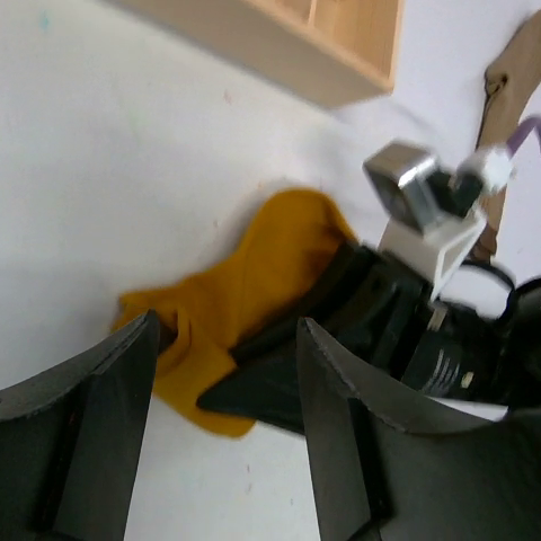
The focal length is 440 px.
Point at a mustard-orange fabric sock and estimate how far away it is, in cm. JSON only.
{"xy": [214, 309], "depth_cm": 25.1}
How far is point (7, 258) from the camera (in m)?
0.20
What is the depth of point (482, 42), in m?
0.46
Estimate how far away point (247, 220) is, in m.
0.28
